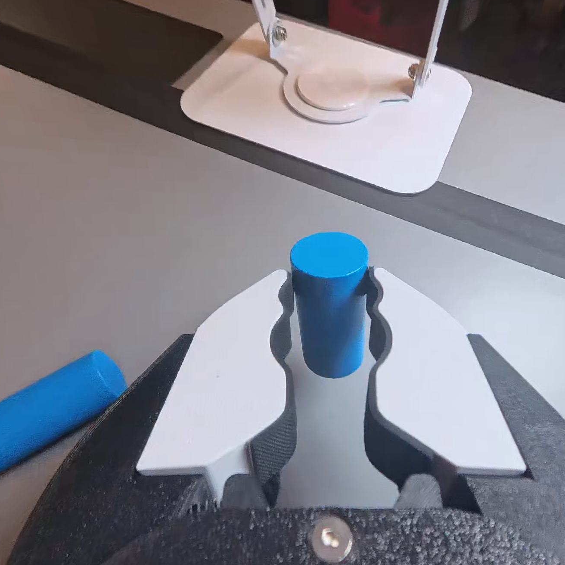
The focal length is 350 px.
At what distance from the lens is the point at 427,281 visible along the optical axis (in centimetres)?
22.0

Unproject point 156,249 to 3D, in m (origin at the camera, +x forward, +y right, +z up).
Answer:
(0.250, -0.081, 0.021)

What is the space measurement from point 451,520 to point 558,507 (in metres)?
0.02

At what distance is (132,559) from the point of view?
5.0 centimetres

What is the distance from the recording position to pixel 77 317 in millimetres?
231

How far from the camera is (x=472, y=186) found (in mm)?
255

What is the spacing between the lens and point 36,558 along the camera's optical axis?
0.182 feet

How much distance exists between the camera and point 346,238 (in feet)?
0.45

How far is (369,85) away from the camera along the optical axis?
0.31 m

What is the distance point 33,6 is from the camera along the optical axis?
40.4 centimetres

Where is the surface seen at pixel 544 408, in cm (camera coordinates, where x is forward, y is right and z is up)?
(6.5, 5.6, -2.7)

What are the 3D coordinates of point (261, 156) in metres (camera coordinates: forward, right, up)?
(0.285, -0.013, 0.099)

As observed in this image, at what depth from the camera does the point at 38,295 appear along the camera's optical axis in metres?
0.24
